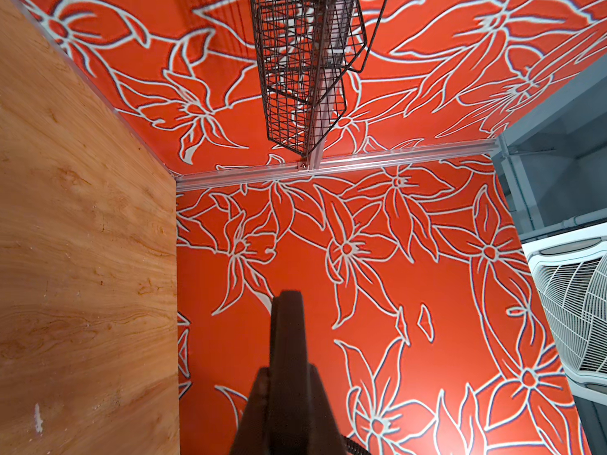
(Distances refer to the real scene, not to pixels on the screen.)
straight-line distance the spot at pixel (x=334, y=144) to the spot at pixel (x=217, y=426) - 0.731 metres
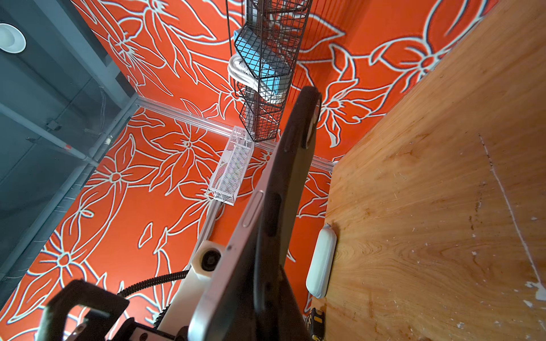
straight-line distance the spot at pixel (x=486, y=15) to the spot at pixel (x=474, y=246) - 0.332 metres
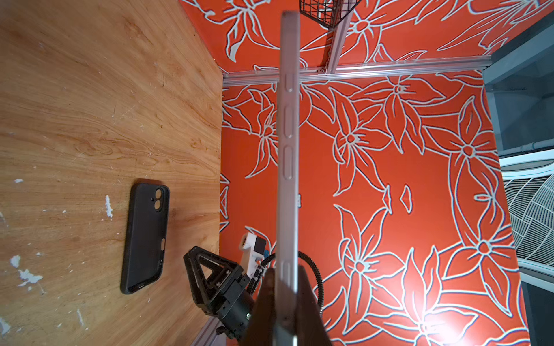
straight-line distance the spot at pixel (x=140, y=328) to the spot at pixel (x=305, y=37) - 0.723 metres
